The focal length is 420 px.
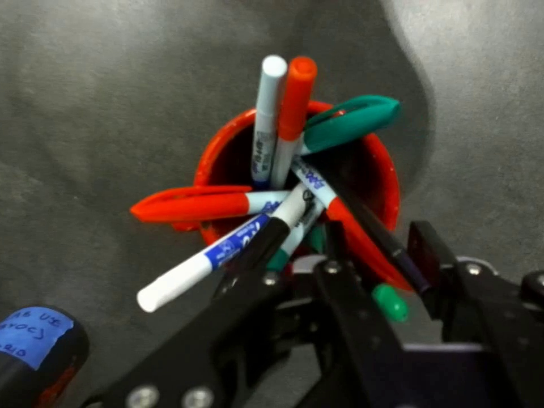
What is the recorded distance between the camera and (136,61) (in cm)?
25.4

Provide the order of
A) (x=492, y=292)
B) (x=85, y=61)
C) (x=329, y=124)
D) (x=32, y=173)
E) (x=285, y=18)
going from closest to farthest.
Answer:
(x=492, y=292)
(x=329, y=124)
(x=285, y=18)
(x=85, y=61)
(x=32, y=173)

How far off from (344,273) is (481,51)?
0.590ft

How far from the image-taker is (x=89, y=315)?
312 millimetres

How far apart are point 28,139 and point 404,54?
9.39 inches

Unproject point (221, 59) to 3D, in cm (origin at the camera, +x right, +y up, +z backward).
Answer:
(-2.9, 8.5, -24.7)

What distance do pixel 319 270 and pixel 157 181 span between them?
0.178m

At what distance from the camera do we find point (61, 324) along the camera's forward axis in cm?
30.0

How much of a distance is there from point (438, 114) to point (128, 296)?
24.1cm

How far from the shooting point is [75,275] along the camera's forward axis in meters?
0.303

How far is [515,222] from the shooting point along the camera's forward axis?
0.837 ft

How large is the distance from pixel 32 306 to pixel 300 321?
263 millimetres

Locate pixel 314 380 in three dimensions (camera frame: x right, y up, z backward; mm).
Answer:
(32, -132, -309)

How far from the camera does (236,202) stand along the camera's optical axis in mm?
187

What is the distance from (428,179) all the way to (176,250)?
172mm

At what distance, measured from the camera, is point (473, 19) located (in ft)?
0.734

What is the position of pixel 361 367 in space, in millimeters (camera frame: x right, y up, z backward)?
(17, -31, -76)

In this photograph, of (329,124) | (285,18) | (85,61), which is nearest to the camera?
(329,124)

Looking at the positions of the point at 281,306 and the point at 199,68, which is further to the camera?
the point at 199,68

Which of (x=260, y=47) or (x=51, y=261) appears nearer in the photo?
(x=260, y=47)

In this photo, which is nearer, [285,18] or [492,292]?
[492,292]

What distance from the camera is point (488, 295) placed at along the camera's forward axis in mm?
102

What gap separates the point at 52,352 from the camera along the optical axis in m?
0.282
